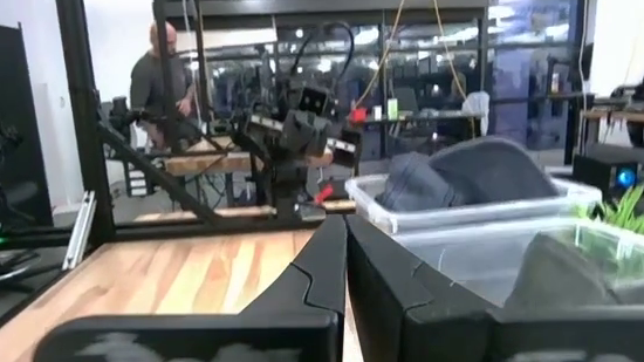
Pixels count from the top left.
### what depth is the spot at pixel (465,285) at
Roughly is fine.
1 foot

### distance from the spot at pixel (31,102) to the spot at pixel (465,285)? Roughly is fine.
13 feet

### Quick one: depth of the spot at pixel (594,88)? Roughly is fine.
15 feet

### How far does the camera sit from the spot at pixel (49,204)? Roughly is fine.
11 feet

### Guess how far the spot at pixel (20,57) is from the lens. Roughly is fine.
10 feet

### From the spot at pixel (49,204), how far is the spot at pixel (594,88)? Roughly is fine.
19 feet

### Depth difference? the spot at pixel (31,102) vs. the spot at pixel (466,156). Roughly is fine.
9 feet

